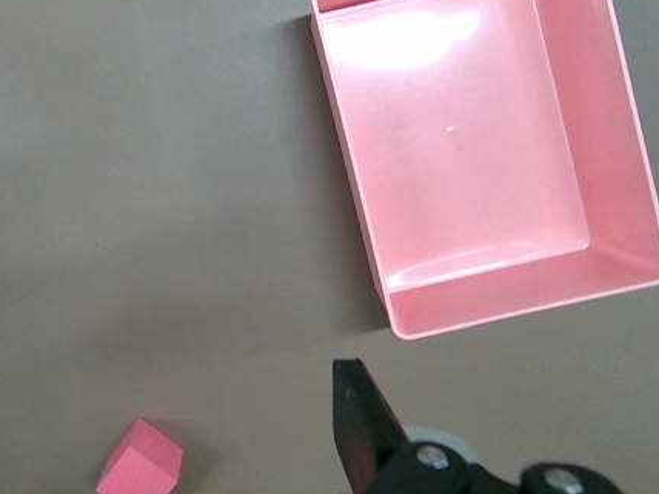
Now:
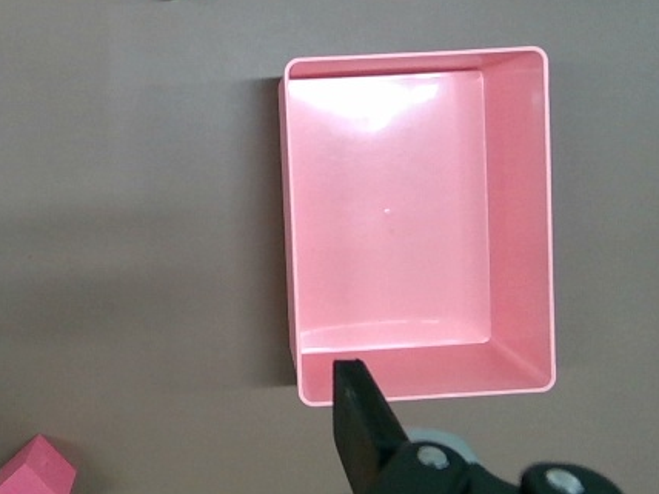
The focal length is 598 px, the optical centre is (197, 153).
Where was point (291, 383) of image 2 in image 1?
[386, 325]
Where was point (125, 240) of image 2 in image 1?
[186, 210]
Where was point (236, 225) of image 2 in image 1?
[295, 173]
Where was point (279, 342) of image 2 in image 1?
[364, 284]
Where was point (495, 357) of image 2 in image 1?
[600, 260]
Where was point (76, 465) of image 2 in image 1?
[181, 443]
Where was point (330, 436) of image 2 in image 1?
[436, 373]
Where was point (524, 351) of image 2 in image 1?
[632, 248]
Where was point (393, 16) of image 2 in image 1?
out of view
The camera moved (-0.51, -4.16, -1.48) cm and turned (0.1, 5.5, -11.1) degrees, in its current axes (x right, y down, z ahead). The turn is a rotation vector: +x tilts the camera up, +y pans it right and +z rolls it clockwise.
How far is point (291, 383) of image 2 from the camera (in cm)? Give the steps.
Match in image 1: (386, 325)
Lens distortion: small
With the camera's turn undone = (386, 325) rotated by (-0.1, -5.5, 11.1) degrees = (289, 349)
Parallax in y = 349 - 383 = -34 px
Pixels from centre = 349 - 153 = 196 px
Depth = (focal length * move down - pixels from centre * move ahead) / parallax = (598 * (-4.16) - 196 * (-1.48)) / (-34) = (-2487.68 - (-290.08)) / (-34) = -2197.6 / (-34) = 64.6 cm
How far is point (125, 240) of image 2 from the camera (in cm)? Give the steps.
Match in image 1: (186, 210)
Lens distortion: small
With the camera's turn undone = (186, 210) rotated by (-0.1, -5.5, 11.1) degrees = (118, 203)
Parallax in y = 203 - 240 = -37 px
Pixels from centre = 203 - 153 = 50 px
Depth = (focal length * move down - pixels from centre * move ahead) / parallax = (598 * (-4.16) - 50 * (-1.48)) / (-37) = (-2487.68 - (-74)) / (-37) = -2413.68 / (-37) = 65.2 cm
